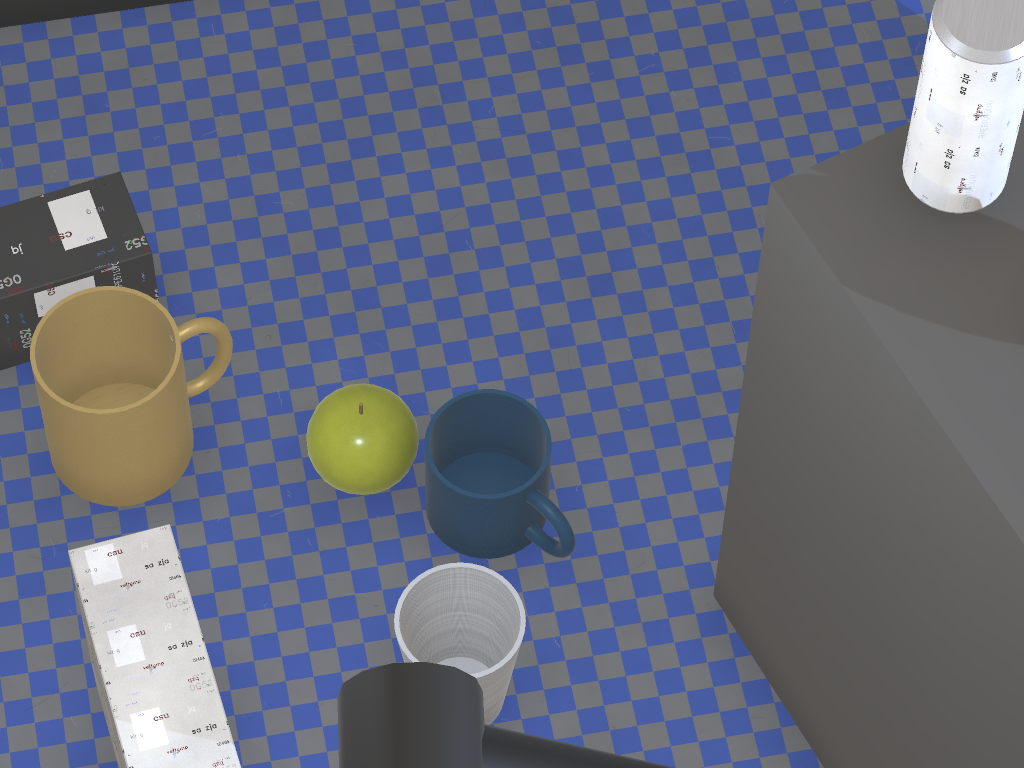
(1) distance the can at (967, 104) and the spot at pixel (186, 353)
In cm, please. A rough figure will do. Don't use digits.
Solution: seventy-two centimetres
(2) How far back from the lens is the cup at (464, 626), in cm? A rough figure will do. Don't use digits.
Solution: two hundred three centimetres
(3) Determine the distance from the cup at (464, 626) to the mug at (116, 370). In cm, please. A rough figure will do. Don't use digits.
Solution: twenty-nine centimetres
